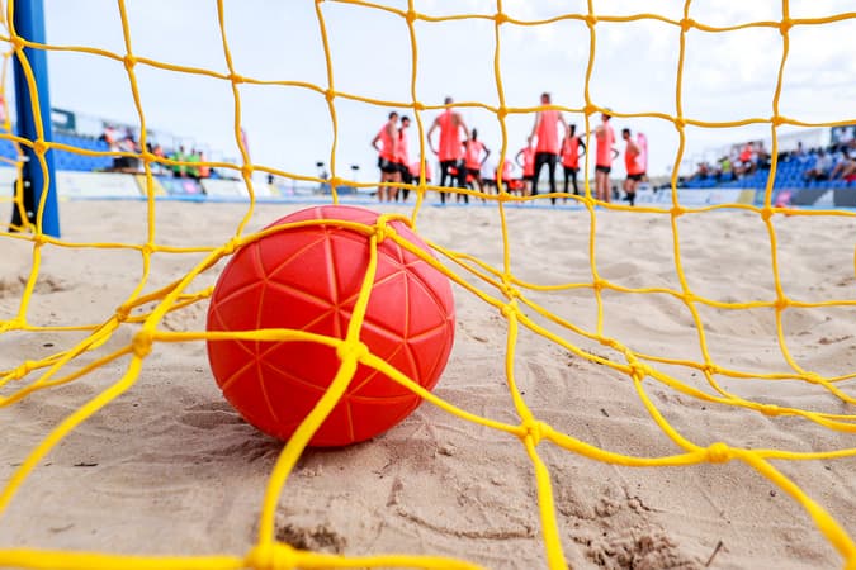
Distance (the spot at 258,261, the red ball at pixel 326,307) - 59 millimeters
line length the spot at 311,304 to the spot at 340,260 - 36 millimeters
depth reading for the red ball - 483 millimeters
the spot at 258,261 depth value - 493 millimeters
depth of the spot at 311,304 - 483 millimeters
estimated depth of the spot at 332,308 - 483 millimeters
